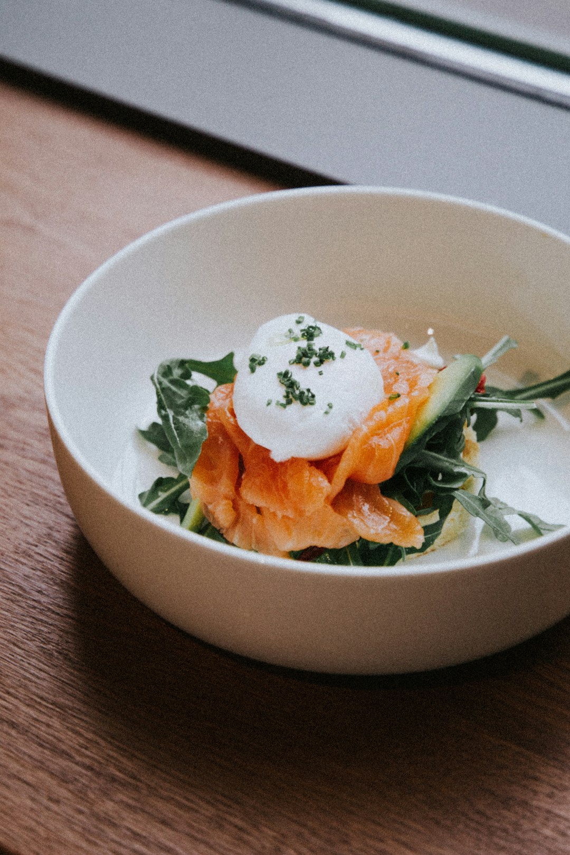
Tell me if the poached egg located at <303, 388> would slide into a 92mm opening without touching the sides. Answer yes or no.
yes
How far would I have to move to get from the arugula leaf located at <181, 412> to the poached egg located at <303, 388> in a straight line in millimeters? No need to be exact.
Around 50mm.
